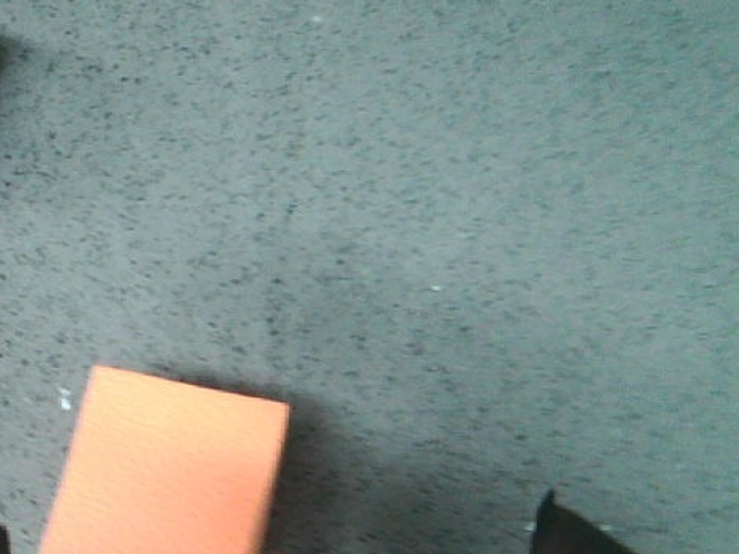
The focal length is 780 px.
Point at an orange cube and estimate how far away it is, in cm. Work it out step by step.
Location: (171, 472)
Opposite edges: (67, 464), (269, 506)
Apparent span = sqrt((269 - 67)**2 + (506 - 464)**2) = 206 px
Physical span ~ 6.0 cm
Depth = focal length * physical span / apparent span = 780 * 6.0 / 206 = 22.7 cm
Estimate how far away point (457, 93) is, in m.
0.33
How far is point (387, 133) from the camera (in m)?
0.32
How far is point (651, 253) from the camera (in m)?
0.31
